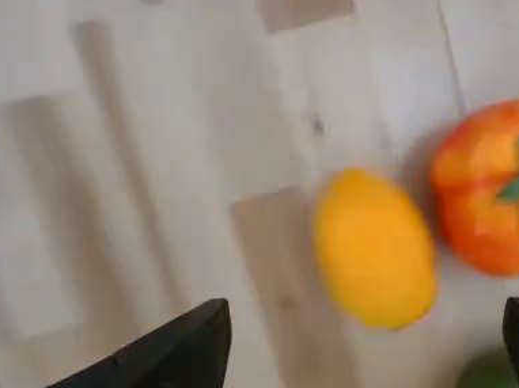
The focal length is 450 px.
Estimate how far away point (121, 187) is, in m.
0.216
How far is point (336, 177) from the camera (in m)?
0.228
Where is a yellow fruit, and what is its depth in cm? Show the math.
Location: (372, 251)
Endpoints: (342, 171), (404, 326)
Apparent size = √((404 - 342)² + (326 - 171)²) = 167 px
Physical size ≈ 7.6 cm
Distance from the camera = focal length · physical size / apparent size = 450 · 7.6 / 167 = 20.5 cm
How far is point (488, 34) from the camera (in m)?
0.227
